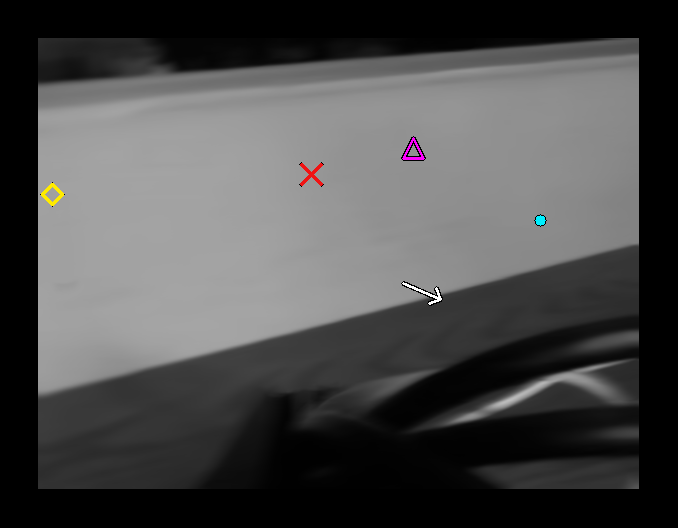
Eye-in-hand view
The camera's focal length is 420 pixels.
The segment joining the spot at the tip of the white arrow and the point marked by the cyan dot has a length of 21.4 cm.
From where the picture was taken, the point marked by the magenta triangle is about 55.7 cm away.
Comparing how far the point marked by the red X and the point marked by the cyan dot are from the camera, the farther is the point marked by the cyan dot.
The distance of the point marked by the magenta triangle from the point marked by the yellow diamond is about 43.0 cm.
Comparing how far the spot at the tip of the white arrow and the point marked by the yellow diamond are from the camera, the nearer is the point marked by the yellow diamond.
